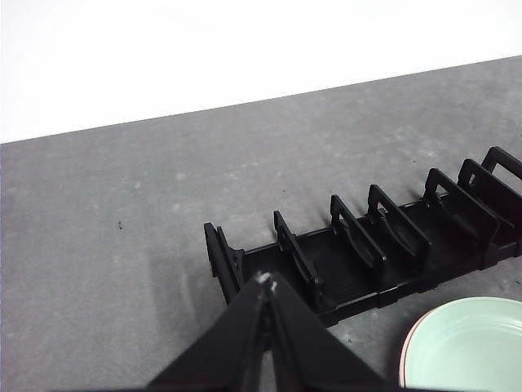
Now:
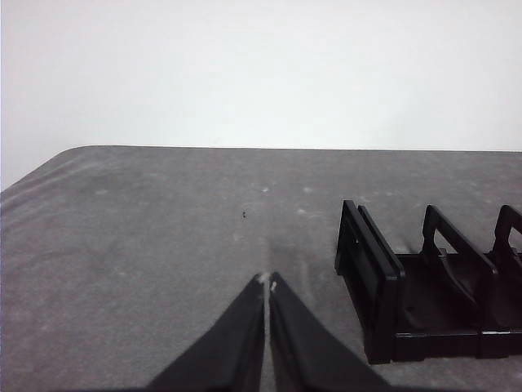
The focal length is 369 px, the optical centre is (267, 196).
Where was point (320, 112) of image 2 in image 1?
[178, 75]
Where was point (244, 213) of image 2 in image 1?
[119, 223]
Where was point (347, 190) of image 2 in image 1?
[217, 168]
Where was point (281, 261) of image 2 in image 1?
[163, 276]
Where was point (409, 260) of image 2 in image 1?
[268, 251]
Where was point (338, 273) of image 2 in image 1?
[213, 275]
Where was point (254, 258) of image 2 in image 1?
[137, 279]
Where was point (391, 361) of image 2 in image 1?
hidden
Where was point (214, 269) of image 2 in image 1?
[101, 303]
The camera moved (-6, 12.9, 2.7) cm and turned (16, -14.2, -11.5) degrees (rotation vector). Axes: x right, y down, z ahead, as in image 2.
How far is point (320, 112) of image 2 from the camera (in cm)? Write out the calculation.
Match in image 1: (178, 75)
Lens distortion: small
With the camera's turn undone = (178, 75) rotated by (-16, 14.2, 11.5) degrees = (287, 178)
Disparity in y = 178 - 112 = 66 px
Pixels from centre = 178 - 196 = -18 px
Depth = (focal length * move down - pixels from centre * move ahead) / disparity = (369 * 12.9 - (-18) * 2.7) / 66 = (4760.1 - (-48.6)) / 66 = 4808.7 / 66 = 72.9 cm
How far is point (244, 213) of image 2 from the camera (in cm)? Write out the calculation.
Match in image 1: (119, 223)
Lens distortion: small
With the camera's turn undone = (119, 223) rotated by (-16, 14.2, 11.5) degrees = (200, 304)
Disparity in y = 304 - 213 = 91 px
Pixels from centre = 304 - 196 = 108 px
Depth = (focal length * move down - pixels from centre * move ahead) / disparity = (369 * 12.9 - 108 * 2.7) / 91 = (4760.1 - 291.6) / 91 = 4468.5 / 91 = 49.1 cm
